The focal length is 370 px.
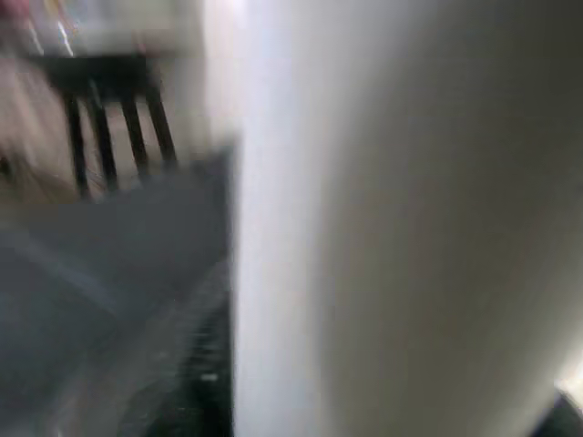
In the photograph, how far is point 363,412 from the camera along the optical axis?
0.063m

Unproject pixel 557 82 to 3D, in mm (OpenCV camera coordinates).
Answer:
(31, -15, 43)

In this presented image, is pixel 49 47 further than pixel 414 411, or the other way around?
pixel 49 47

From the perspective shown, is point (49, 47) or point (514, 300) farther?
point (49, 47)

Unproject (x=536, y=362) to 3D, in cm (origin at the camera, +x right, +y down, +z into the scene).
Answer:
(3.9, 2.3, 5.8)

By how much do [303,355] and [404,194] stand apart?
0.031m

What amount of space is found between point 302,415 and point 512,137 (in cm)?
5.5

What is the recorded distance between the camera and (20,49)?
0.786 m

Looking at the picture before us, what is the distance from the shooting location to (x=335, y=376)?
62mm

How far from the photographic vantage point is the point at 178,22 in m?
0.817

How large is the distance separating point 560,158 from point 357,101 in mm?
26

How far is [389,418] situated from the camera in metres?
0.063

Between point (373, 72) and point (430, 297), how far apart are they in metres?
0.034

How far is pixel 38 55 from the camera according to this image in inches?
30.15

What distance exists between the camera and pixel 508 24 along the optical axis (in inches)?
1.61

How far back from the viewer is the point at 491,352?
5.8 centimetres

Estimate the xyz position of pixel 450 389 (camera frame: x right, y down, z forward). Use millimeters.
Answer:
(26, 29, 61)

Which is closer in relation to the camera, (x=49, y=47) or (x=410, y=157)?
(x=410, y=157)

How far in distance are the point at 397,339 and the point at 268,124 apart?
0.039 meters

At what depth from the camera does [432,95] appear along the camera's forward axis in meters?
0.045
